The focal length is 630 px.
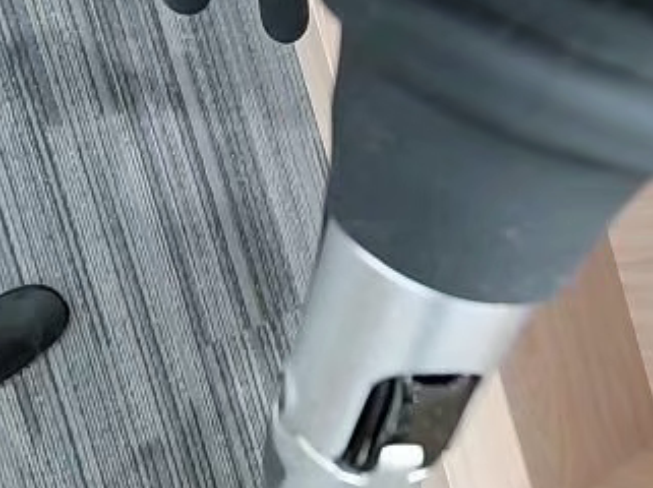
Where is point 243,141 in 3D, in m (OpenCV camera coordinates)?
(-0.087, -0.106, 0.643)

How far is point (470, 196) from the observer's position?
6.5cm

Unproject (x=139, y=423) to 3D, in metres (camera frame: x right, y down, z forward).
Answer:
(-0.171, 0.162, 0.593)

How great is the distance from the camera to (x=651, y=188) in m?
0.632

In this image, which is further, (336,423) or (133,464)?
(133,464)

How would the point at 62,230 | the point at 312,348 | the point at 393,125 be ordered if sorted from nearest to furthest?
the point at 393,125
the point at 312,348
the point at 62,230

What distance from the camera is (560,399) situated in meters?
0.670

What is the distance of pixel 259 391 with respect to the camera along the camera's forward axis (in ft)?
2.113

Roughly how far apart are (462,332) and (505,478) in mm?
625

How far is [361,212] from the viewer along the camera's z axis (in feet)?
0.234

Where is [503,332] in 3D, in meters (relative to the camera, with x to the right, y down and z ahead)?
(0.021, 0.010, 0.076)

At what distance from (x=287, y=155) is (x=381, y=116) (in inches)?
23.93

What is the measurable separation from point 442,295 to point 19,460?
1.878ft

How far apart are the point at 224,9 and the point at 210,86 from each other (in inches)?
3.30

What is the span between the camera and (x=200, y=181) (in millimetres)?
622

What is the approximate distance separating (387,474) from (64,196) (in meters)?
0.532

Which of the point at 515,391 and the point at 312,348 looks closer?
the point at 312,348

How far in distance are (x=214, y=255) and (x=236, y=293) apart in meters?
0.045

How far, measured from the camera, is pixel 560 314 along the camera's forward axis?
673mm

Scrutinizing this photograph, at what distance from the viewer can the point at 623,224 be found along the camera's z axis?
0.674 meters

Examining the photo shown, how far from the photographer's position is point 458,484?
0.616 m

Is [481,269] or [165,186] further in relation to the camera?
[165,186]

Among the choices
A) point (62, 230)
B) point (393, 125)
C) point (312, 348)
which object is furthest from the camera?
point (62, 230)
